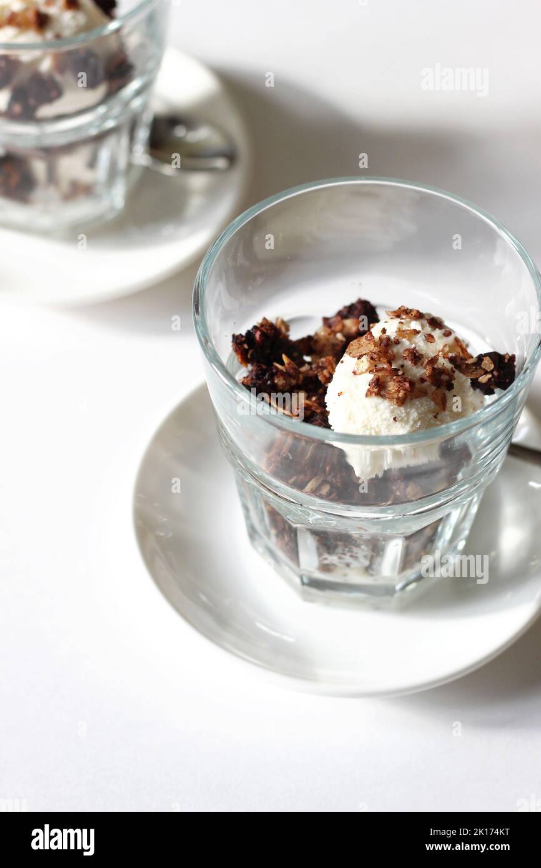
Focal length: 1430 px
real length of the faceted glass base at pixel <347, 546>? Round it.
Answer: Somewhere around 6cm.
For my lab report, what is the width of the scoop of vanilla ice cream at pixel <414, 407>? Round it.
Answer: 4cm
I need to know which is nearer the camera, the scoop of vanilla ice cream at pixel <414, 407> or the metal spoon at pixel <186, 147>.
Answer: Closer: the scoop of vanilla ice cream
